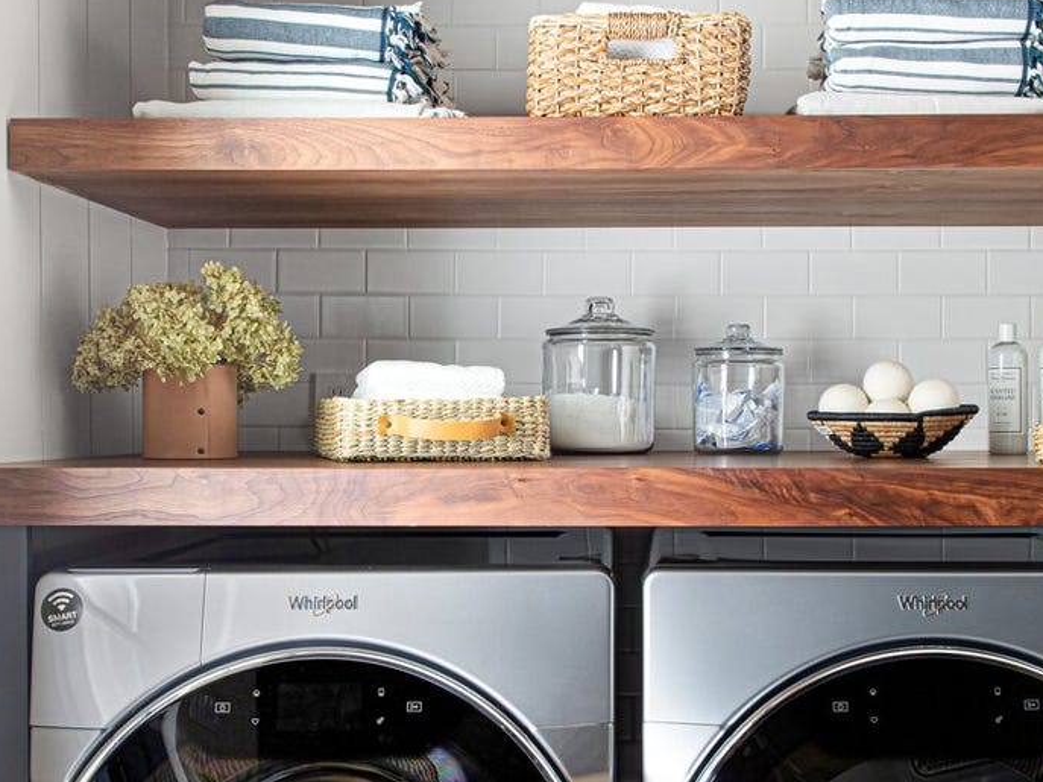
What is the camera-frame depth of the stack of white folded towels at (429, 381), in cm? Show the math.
Opposite edges: (355, 381), (505, 381)
Real size across the view ≈ 17.8 cm
Size in the image = 505 − 355 = 150 px
Focal length ≈ 1470 px
Distance = focal length × real size / size in the image = 1470 × 17.8 / 150 = 174.4 cm
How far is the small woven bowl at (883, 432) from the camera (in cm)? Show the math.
Opposite edges: (807, 420), (977, 413)
Real size across the view ≈ 21.6 cm
Size in the image = √((977 − 807)² + (420 − 413)²) = 170 px
Distance = focal length × real size / size in the image = 1470 × 21.6 / 170 = 186.8 cm
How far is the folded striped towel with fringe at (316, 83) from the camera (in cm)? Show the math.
Opposite edges: (187, 75), (445, 87)
Real size across the view ≈ 32.0 cm
Size in the image = √((445 − 187)² + (87 − 75)²) = 258 px
Distance = focal length × real size / size in the image = 1470 × 32.0 / 258 = 182.3 cm
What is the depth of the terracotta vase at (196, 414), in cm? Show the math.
Opposite edges: (217, 365), (217, 462)
Real size across the view ≈ 12.3 cm
Size in the image = 462 − 365 = 97 px
Distance = focal length × real size / size in the image = 1470 × 12.3 / 97 = 186.4 cm
